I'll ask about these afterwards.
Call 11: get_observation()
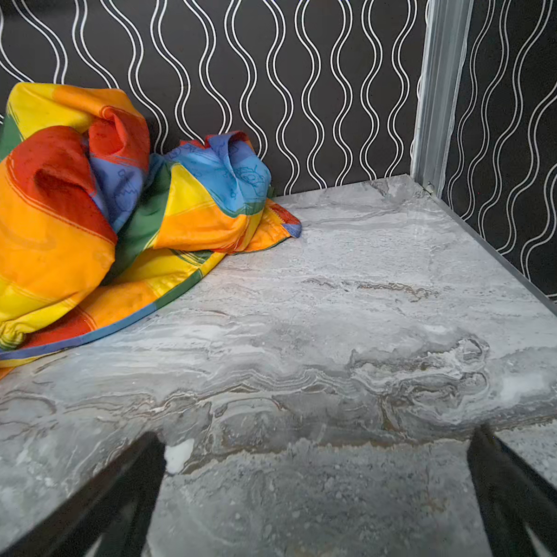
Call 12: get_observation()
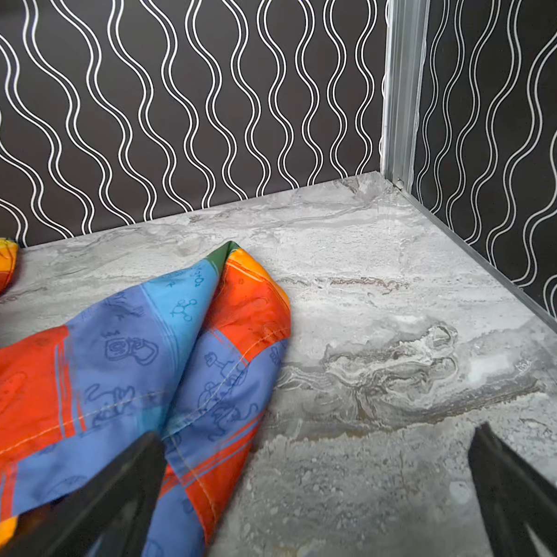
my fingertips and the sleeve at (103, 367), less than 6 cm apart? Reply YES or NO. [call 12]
NO
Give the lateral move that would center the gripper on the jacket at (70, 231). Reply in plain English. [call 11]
Compared with the fingertips, the jacket at (70, 231) sits off to the side by 18 cm left.
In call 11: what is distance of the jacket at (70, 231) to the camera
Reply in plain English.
The camera is separated from the jacket at (70, 231) by 23 cm.
